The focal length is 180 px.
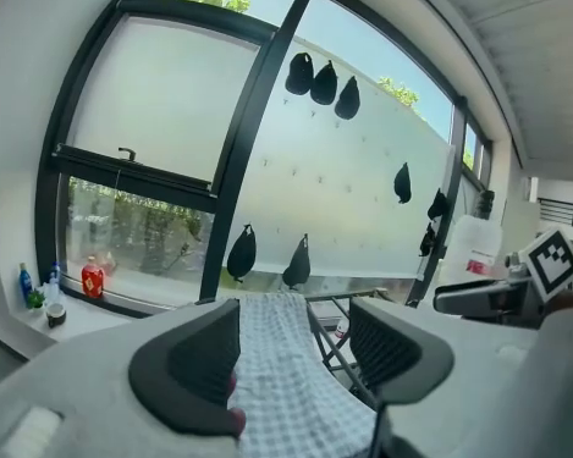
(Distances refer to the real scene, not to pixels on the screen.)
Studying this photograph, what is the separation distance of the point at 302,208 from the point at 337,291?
64.3 centimetres

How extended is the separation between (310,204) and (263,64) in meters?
0.714

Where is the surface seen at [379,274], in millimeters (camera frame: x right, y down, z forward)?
(675, 344, 1257)

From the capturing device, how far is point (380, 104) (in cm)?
92.2

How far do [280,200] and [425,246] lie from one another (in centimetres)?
131.5

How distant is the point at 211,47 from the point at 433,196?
5.918 ft

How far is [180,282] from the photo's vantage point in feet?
2.881

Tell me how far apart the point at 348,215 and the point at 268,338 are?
2.719ft

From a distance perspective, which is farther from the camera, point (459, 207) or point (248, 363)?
point (459, 207)

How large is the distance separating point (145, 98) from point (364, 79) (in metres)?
1.172

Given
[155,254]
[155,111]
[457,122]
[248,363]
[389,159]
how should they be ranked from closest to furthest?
[248,363] → [155,111] → [155,254] → [389,159] → [457,122]

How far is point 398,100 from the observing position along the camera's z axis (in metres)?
0.955

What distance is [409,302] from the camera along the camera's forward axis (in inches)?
57.04

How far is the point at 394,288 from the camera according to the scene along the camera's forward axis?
1412 mm

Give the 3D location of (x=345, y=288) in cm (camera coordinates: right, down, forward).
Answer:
(39.7, 41.7, 121.5)

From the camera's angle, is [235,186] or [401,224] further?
[401,224]

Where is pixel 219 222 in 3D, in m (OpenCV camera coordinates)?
(-0.279, -0.023, 0.751)

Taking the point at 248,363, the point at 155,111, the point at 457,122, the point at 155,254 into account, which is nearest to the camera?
the point at 248,363

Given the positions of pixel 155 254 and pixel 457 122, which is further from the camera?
pixel 457 122

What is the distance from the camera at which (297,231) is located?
97.3 centimetres

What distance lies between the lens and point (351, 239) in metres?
1.093

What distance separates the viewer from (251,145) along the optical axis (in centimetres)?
70.9

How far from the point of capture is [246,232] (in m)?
0.878
